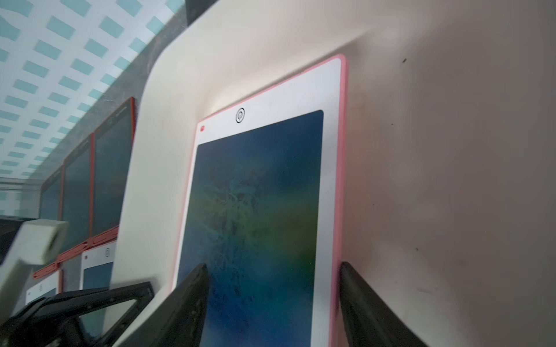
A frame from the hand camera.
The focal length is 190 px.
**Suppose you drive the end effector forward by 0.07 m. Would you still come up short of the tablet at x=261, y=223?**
no

